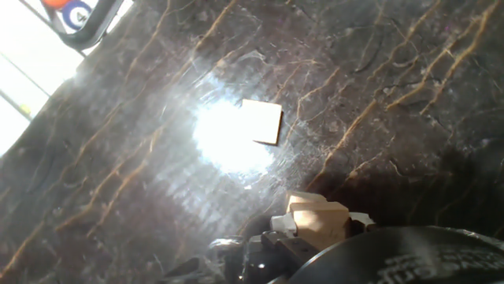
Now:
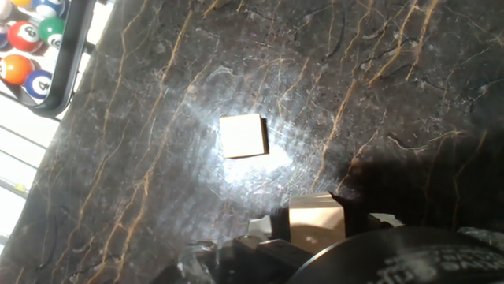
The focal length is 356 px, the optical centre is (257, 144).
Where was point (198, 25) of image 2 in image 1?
[245, 5]
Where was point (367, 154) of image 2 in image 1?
[366, 170]
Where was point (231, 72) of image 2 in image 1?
[264, 59]
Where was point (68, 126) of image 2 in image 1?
[92, 64]
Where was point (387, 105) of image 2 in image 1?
[396, 131]
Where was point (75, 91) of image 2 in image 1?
[108, 32]
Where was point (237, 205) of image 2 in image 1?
[234, 184]
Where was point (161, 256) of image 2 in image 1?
[148, 213]
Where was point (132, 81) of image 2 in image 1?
[167, 39]
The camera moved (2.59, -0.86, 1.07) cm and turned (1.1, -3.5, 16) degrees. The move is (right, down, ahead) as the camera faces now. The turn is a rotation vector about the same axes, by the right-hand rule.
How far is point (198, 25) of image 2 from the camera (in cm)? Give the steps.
Match in image 1: (245, 5)
Lens distortion: small
Without the rotation = (245, 5) rotated by (-1.1, 3.5, -16) degrees = (230, 19)
Shift in x = 230 - 198 = 32 px
Pixels from centre = 230 - 257 = -27 px
Depth = (focal length * move right - pixels from centre * move ahead) / shift = (356 * 2.59 - (-27) * 1.07) / 32 = (922.04 - (-28.89)) / 32 = 950.93 / 32 = 29.7 cm
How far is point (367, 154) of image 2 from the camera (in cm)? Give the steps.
Match in image 1: (366, 170)
Lens distortion: small
Without the rotation = (366, 170) rotated by (-1.1, 3.5, -16) degrees = (394, 143)
Shift in x = 394 - 367 = 27 px
Pixels from centre = 394 - 257 = 137 px
Depth = (focal length * move right - pixels from centre * move ahead) / shift = (356 * 2.59 - 137 * 1.07) / 27 = (922.04 - 146.59) / 27 = 775.45 / 27 = 28.7 cm
